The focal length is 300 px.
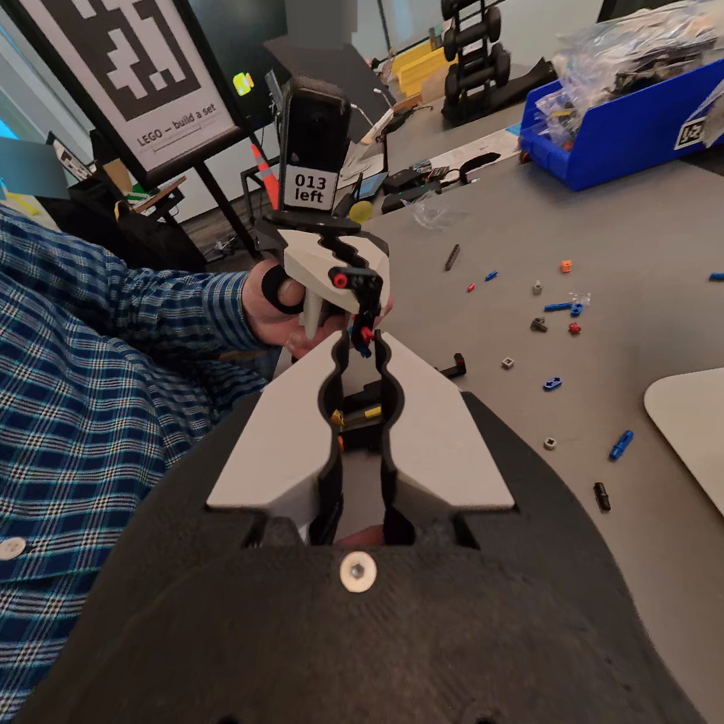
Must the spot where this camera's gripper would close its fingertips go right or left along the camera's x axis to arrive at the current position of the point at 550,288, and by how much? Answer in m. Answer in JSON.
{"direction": "right", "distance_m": 0.209}

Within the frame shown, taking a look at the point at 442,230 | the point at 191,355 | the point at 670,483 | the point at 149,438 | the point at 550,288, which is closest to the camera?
the point at 670,483

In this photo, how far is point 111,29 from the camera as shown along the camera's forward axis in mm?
466

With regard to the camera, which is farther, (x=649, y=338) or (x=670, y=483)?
(x=649, y=338)

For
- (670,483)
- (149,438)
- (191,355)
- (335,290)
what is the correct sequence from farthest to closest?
1. (191,355)
2. (149,438)
3. (670,483)
4. (335,290)

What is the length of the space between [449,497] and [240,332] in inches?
11.43

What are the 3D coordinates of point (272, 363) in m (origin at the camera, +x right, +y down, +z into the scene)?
(-0.133, 0.002, 0.448)

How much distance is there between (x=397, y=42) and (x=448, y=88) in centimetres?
408.4

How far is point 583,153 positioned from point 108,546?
629 millimetres

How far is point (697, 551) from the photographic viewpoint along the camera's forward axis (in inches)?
6.52

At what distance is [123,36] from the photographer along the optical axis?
476 mm

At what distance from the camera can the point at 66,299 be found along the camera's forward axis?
0.953 feet

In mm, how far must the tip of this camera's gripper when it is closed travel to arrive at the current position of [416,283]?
310

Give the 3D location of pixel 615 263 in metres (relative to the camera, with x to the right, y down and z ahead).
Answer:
(0.274, -0.107, 0.328)

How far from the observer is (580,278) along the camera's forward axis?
33.0cm

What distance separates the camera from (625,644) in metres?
0.04

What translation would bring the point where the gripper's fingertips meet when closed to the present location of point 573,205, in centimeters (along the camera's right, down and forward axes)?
(29.9, -20.6, 27.7)

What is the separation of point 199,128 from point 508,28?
4.99 metres

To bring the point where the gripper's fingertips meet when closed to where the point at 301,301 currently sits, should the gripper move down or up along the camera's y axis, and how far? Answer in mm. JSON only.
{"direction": "up", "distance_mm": 25}

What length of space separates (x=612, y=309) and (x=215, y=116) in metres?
0.73

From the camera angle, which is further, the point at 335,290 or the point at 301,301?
the point at 301,301

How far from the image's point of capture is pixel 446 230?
0.51 meters

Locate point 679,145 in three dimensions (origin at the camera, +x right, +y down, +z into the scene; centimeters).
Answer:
(41.7, -28.4, 39.9)

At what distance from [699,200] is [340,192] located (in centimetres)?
82.6

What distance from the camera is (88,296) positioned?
11.94 inches

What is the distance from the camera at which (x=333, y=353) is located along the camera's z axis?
11.3 cm

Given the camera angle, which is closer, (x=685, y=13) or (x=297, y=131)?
(x=297, y=131)
